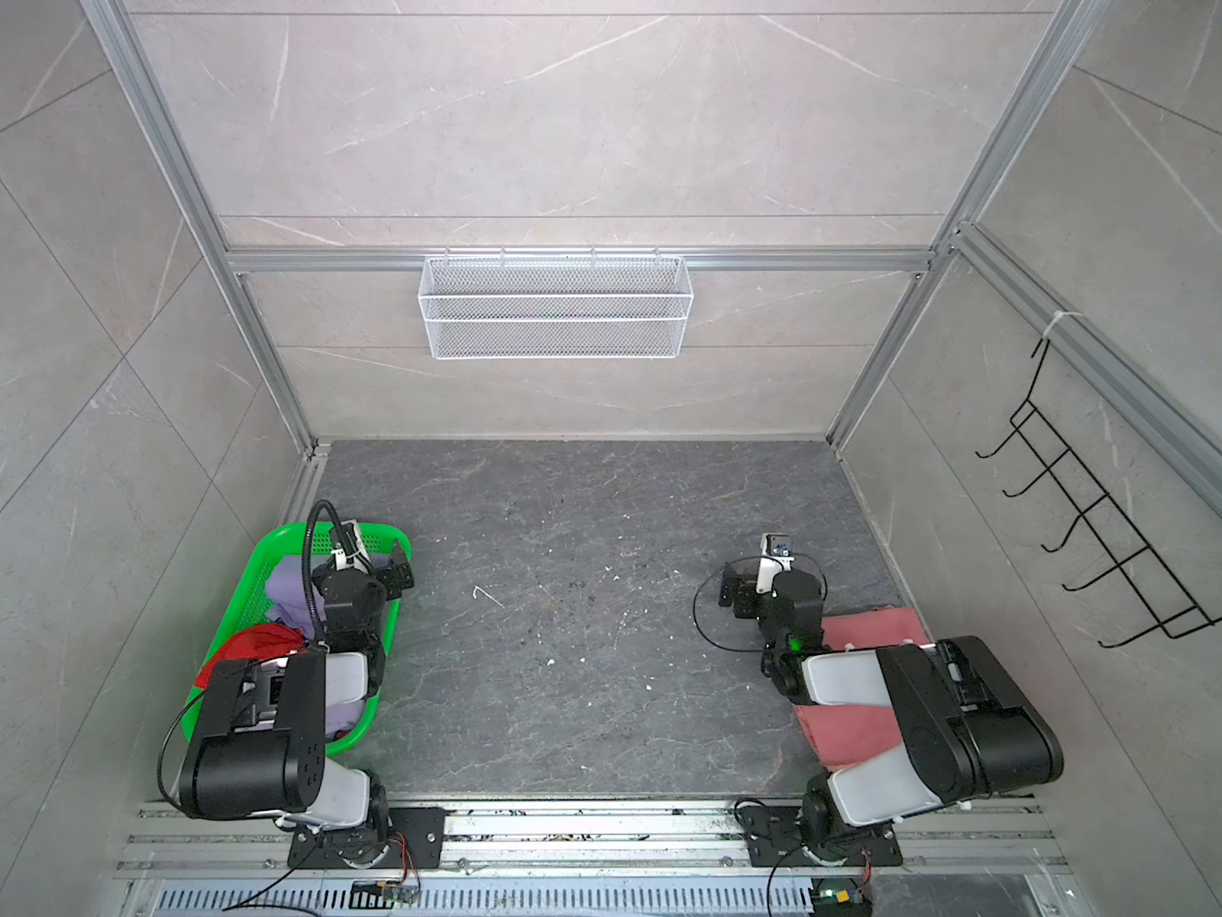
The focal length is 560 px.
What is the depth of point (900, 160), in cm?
83.5
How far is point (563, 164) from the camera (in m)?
0.83
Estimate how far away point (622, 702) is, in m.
0.87
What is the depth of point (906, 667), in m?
0.49
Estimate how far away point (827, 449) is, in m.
1.25
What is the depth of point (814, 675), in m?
0.67
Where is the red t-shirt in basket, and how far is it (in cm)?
(253, 643), 82.1 cm
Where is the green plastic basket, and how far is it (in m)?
(248, 599), 0.901 m
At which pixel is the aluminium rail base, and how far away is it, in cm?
(176, 862), 74.2 cm
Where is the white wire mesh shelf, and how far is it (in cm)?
(593, 312), 89.9 cm
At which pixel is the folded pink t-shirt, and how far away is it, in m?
(838, 734), 0.803 m
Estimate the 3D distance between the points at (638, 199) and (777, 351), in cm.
42.3
